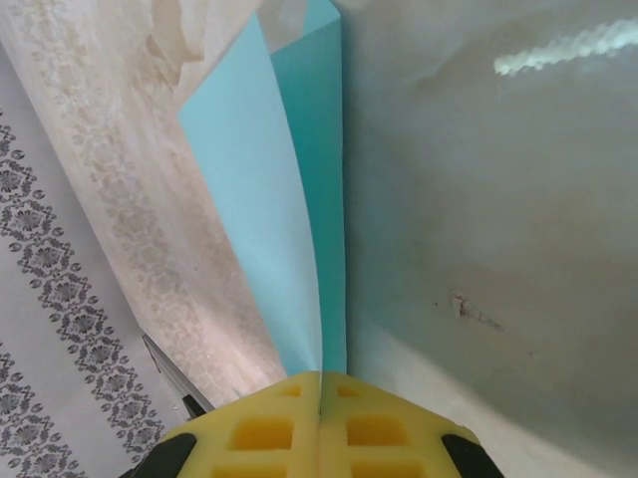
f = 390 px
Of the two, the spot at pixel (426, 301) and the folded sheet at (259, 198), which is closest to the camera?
spot at pixel (426, 301)

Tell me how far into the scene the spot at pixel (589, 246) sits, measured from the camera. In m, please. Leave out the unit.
0.058

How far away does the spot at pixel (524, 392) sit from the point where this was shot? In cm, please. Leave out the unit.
7.8

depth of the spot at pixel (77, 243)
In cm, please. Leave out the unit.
60.1

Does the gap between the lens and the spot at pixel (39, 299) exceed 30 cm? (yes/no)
Yes.

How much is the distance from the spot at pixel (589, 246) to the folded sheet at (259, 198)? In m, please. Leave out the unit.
0.088

